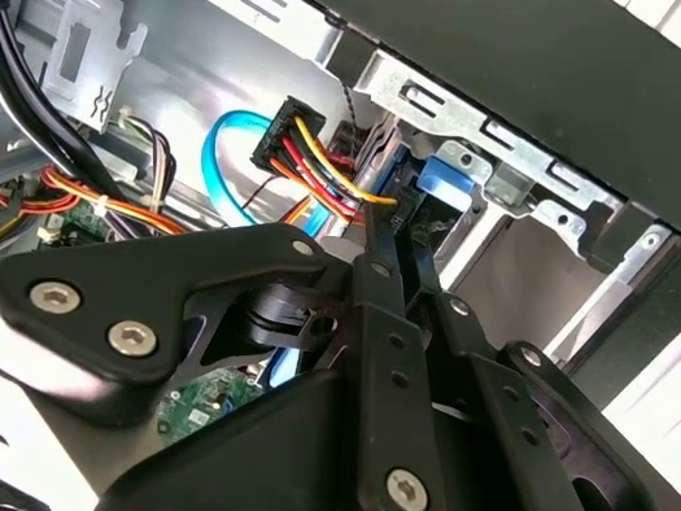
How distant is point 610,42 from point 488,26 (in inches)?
1.18

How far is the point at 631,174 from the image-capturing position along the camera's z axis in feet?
0.445

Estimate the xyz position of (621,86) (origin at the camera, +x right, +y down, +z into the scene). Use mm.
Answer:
(70, -42, 128)

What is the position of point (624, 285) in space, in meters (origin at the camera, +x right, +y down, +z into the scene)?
(0.087, 0.009, 0.154)

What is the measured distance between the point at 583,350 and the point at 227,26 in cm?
25.0

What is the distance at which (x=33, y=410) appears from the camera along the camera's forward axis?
0.215ft

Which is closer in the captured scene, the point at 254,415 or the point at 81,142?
the point at 254,415

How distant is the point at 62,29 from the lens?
240 millimetres

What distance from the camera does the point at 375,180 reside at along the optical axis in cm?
17.1

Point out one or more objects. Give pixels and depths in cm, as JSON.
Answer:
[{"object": "power plug", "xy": [304, 143], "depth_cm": 16.9}]

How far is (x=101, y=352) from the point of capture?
0.216 ft

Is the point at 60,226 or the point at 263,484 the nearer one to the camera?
the point at 263,484

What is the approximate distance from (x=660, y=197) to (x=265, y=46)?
8.99 inches

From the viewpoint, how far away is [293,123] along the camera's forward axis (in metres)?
0.166

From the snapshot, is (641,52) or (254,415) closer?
(254,415)

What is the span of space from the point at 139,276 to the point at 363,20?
0.277 ft

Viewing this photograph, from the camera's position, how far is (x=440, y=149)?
152 mm

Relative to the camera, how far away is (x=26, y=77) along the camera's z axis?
187mm
